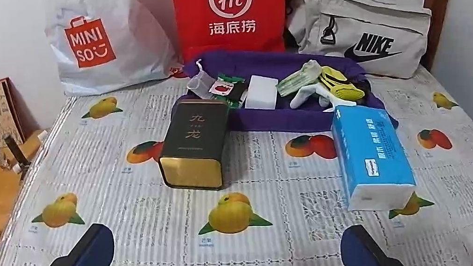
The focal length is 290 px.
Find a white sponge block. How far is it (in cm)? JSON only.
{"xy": [261, 91], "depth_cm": 47.8}
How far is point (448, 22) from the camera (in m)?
0.593
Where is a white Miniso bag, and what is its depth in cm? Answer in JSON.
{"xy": [92, 19], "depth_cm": 42.5}
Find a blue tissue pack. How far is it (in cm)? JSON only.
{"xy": [374, 157], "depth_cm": 32.9}
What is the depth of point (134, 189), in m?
0.385
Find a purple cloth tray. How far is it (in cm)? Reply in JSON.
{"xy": [273, 119], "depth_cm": 44.4}
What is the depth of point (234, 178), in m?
0.395
